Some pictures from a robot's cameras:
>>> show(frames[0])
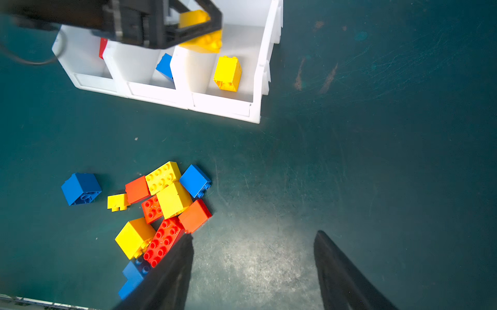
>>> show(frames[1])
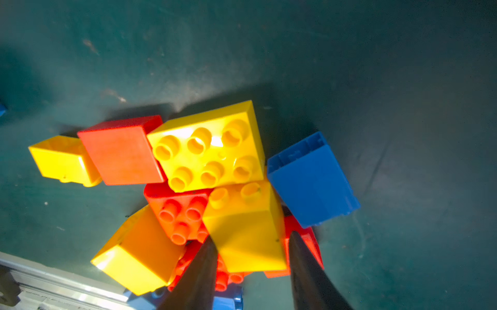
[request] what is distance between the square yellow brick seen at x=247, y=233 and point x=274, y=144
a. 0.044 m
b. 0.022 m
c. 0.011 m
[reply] a.
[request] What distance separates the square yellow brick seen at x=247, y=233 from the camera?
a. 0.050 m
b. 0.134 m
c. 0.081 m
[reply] c.
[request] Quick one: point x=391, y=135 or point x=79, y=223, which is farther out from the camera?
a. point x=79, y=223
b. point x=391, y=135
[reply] a.
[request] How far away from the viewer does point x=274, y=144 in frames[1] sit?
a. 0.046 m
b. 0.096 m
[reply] b.
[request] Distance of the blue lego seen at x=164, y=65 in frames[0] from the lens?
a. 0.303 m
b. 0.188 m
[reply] a.
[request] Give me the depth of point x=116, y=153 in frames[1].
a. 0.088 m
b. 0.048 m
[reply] a.
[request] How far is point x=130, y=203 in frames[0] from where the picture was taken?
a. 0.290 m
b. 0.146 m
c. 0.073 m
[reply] a.
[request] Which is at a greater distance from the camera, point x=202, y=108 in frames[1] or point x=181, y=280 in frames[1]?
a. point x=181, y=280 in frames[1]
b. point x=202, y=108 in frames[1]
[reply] b.
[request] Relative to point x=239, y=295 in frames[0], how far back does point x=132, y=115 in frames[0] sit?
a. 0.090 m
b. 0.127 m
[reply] a.
